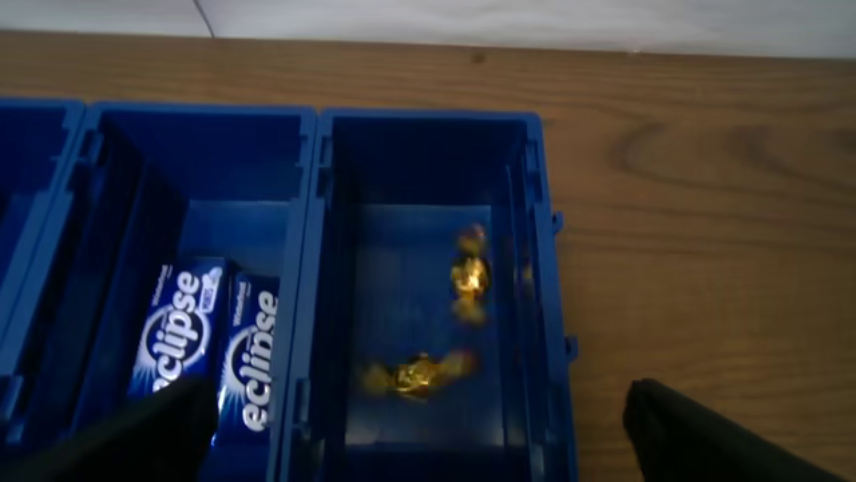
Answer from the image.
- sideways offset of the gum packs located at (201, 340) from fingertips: Left 10.7 centimetres
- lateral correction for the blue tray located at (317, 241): Left
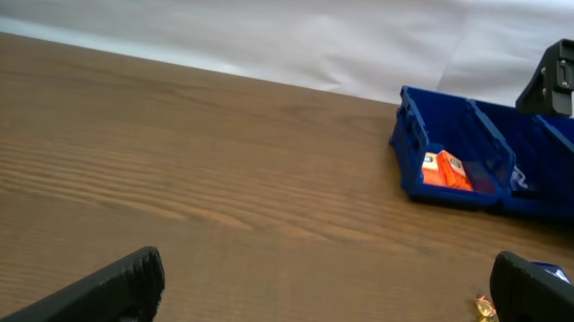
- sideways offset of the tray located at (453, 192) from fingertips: Right 13.3 centimetres
